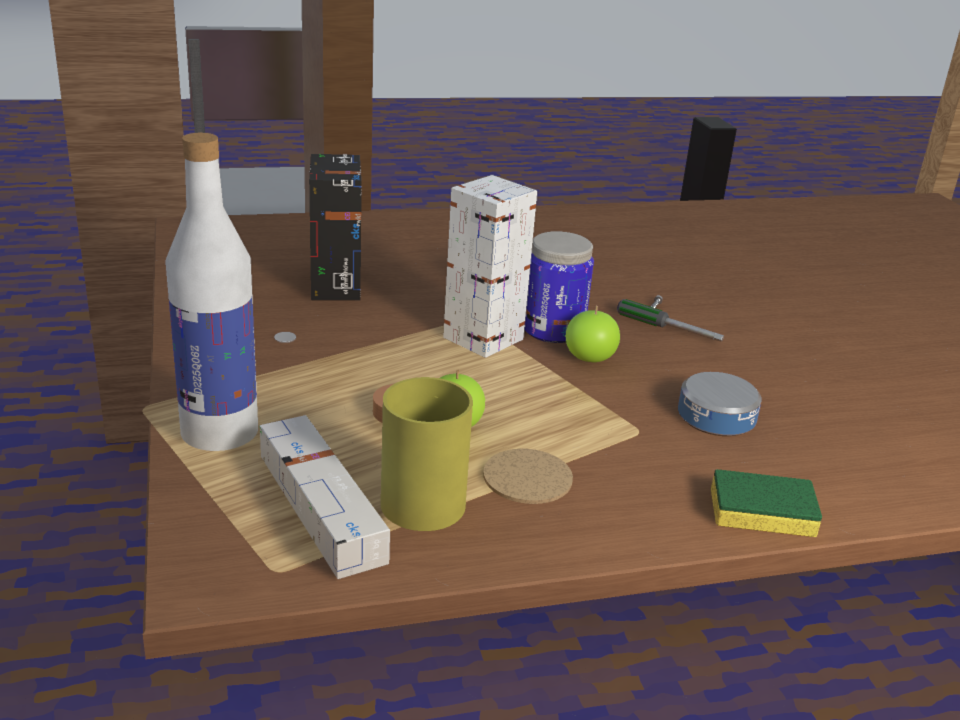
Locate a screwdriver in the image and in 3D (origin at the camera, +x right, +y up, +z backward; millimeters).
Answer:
(659, 318), at (226, 52, -1305)

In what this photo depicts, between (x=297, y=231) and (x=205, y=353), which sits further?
(x=297, y=231)

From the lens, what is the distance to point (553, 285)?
47.95 inches

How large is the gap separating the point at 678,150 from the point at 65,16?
3.422 meters

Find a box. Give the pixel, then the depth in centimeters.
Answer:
(488, 264), 116.1 centimeters

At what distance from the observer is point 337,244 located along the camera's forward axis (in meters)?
1.287

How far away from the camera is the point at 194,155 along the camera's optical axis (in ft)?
2.934

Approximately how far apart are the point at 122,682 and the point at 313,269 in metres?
0.993

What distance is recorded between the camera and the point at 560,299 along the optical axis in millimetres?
1225

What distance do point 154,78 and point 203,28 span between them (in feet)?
2.202

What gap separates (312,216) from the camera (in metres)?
1.266

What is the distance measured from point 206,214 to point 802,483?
605 millimetres

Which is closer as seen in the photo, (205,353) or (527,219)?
(205,353)

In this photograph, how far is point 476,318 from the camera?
1202mm

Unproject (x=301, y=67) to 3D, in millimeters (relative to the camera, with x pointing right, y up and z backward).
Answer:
(-489, 801, -2843)

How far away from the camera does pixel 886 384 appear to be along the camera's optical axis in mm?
1222

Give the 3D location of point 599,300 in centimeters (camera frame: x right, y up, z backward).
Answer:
(15.8, 7.9, -137.6)

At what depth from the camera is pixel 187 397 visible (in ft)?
3.251

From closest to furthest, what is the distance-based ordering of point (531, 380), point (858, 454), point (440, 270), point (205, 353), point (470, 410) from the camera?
point (470, 410) < point (205, 353) < point (858, 454) < point (531, 380) < point (440, 270)
